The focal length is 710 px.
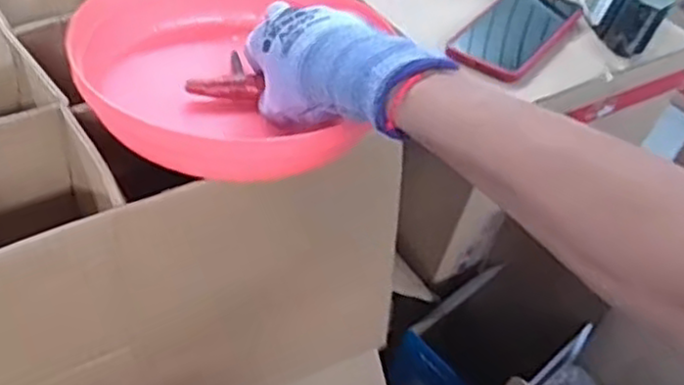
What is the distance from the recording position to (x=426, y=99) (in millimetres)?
376

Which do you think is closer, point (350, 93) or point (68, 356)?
point (350, 93)

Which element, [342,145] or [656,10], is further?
[656,10]

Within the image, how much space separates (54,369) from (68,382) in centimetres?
2.2

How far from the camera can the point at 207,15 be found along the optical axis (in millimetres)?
561

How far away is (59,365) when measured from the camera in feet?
1.441

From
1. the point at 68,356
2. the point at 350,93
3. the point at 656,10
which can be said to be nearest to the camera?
the point at 350,93

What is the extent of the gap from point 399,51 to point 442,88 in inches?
1.52

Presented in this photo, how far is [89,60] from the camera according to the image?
486 mm

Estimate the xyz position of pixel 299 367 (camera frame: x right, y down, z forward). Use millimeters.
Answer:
(-39, 155, 632)

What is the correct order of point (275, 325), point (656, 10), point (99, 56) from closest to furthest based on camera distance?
1. point (99, 56)
2. point (275, 325)
3. point (656, 10)

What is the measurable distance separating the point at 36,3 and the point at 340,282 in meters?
0.413

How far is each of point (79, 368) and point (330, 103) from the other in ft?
0.795

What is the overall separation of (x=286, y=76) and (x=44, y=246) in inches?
6.89

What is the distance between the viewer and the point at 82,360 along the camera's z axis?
450mm

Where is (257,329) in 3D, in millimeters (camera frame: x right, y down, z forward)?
(-69, 110, 568)

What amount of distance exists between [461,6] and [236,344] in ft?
1.550

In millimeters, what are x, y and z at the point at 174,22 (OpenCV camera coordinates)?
(-134, -137, 550)

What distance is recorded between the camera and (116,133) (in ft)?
1.429

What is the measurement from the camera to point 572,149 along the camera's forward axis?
1.162ft

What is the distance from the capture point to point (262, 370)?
605 millimetres

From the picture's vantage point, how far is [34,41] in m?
0.542

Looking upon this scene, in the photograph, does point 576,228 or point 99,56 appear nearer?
point 576,228
